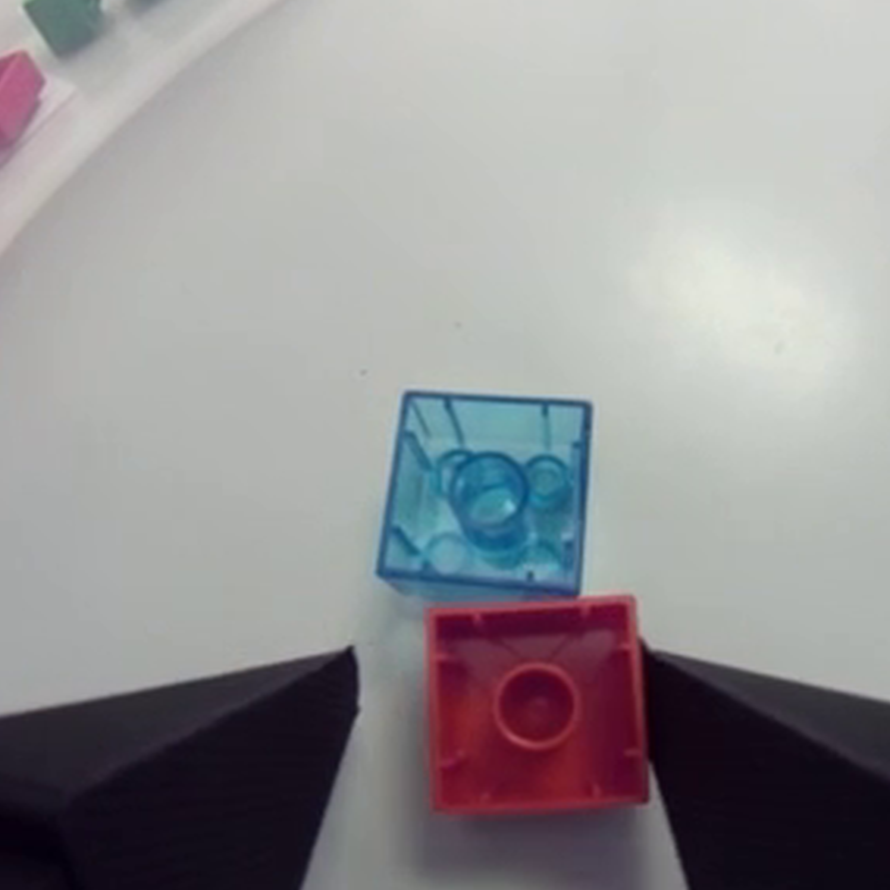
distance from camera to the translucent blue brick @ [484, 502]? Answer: 11.5 centimetres
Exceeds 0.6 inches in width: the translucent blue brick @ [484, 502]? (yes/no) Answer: yes
